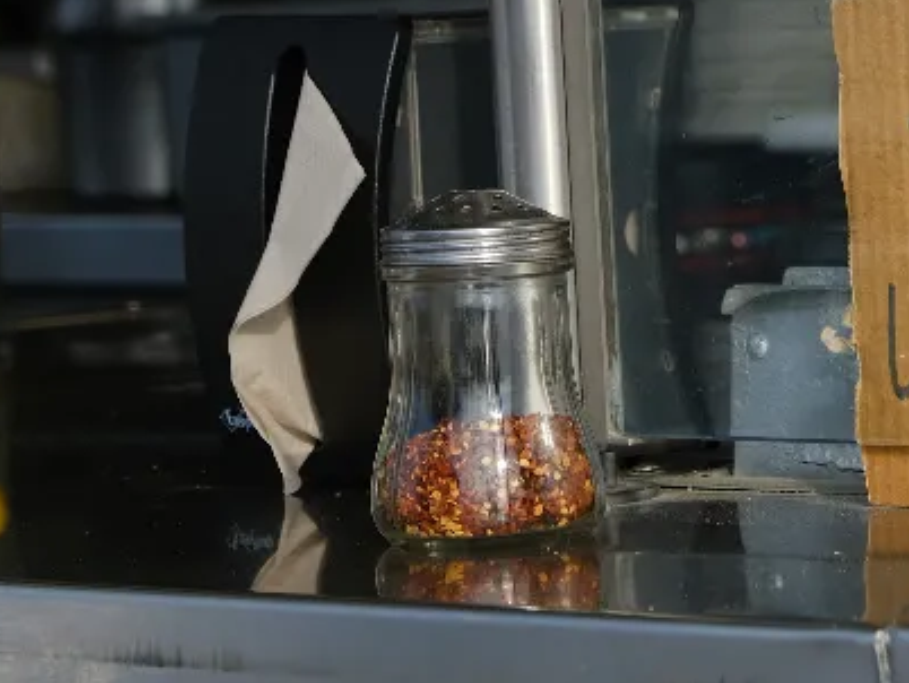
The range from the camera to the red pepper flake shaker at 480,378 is 6.3 feet.
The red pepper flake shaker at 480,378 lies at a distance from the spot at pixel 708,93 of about 0.6 feet.
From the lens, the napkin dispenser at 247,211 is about 6.9 feet away.
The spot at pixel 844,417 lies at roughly 6.5 feet from the camera.
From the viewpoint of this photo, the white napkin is 6.8 feet away.
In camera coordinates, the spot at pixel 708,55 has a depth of 6.6 feet.
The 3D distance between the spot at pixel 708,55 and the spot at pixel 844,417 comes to 0.5 feet.
